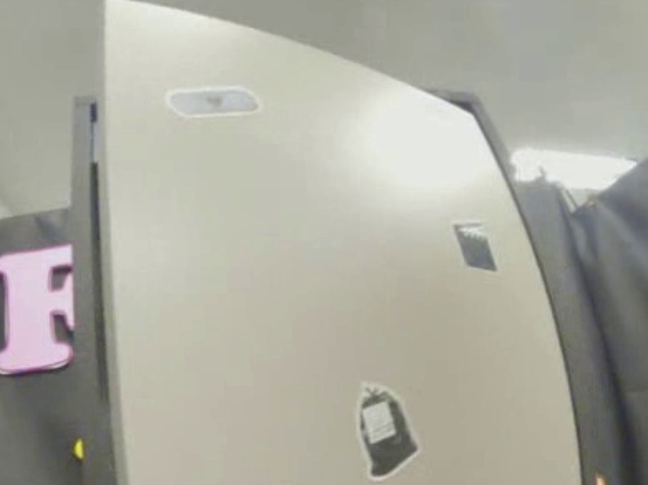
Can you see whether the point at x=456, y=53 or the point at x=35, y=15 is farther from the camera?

point at x=456, y=53

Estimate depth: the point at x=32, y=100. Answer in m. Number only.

2.30

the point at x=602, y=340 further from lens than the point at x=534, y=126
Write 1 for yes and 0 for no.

0

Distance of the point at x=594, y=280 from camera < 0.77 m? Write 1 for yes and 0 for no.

0

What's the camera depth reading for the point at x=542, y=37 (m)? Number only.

2.31

